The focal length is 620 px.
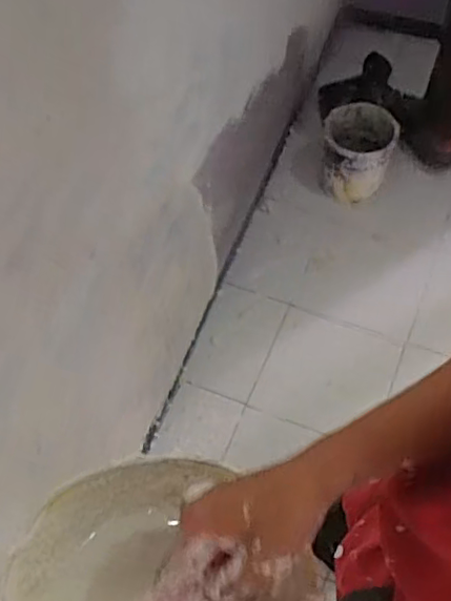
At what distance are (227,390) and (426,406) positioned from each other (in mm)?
1131

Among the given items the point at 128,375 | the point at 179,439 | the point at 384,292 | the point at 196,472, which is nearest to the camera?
the point at 196,472

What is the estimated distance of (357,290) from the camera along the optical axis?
1620 mm

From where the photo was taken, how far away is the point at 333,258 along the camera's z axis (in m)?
1.672

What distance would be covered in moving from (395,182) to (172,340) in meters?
0.787

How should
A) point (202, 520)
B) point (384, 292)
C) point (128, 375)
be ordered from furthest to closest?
point (384, 292) > point (128, 375) > point (202, 520)

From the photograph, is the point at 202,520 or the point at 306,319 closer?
the point at 202,520

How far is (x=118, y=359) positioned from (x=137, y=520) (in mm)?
704

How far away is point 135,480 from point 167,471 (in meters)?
0.025

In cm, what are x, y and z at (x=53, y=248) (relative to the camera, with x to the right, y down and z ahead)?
(-23.7, -7.0, 85.3)

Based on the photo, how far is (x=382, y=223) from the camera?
174.0cm

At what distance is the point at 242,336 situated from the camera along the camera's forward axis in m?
1.558

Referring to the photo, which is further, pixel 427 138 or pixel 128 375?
pixel 427 138

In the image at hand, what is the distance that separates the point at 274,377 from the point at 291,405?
0.081 m

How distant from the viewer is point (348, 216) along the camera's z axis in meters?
1.749

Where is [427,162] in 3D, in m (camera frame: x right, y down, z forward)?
(0.540, -0.366, 1.757)

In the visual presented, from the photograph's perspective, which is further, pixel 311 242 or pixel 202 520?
pixel 311 242

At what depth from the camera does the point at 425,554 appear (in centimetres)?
34.9

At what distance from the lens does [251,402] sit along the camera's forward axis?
148.8 centimetres

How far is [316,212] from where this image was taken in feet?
5.787

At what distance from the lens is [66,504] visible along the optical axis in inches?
17.02

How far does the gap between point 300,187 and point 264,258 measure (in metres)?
0.251

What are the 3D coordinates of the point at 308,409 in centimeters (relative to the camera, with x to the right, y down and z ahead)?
(19.4, 25.8, 146.5)
